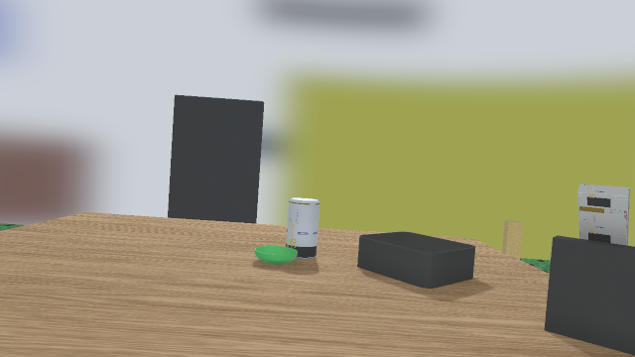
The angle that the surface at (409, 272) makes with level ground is 90 degrees.
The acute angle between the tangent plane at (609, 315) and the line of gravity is 0 degrees.
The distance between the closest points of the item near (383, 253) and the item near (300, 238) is 9.3 centimetres.
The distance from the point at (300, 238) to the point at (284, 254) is 4.6 centimetres.
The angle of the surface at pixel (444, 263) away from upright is 0 degrees.
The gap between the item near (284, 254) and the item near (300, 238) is 0.6 centimetres.
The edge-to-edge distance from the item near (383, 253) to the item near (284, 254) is 12.1 centimetres.
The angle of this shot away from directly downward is 88 degrees.
